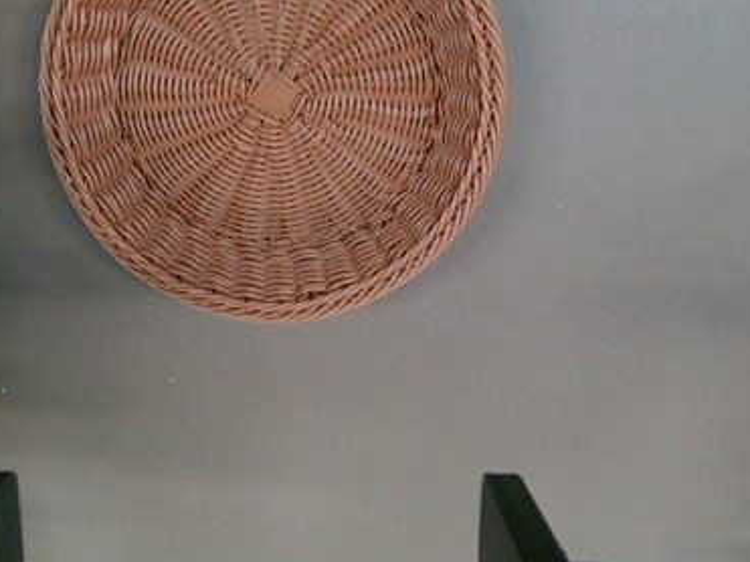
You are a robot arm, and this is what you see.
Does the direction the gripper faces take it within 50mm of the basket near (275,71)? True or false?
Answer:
false
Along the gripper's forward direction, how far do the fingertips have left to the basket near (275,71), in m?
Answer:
0.379m
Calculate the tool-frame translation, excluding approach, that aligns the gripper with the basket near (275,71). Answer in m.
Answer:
left by 0.012m, up by 0.099m
